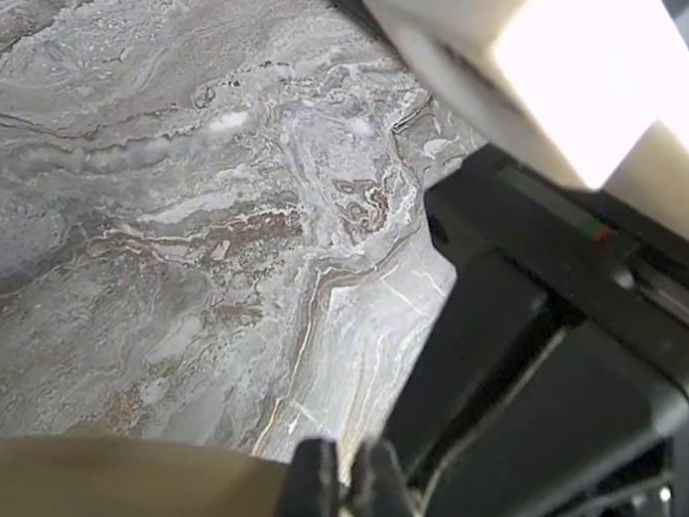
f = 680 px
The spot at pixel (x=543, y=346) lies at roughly 13.5 centimeters from the camera.
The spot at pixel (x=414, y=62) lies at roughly 10.1 centimeters from the camera.
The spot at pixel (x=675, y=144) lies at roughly 9.3 centimeters from the camera.
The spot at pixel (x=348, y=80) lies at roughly 55.6 centimeters from the camera.
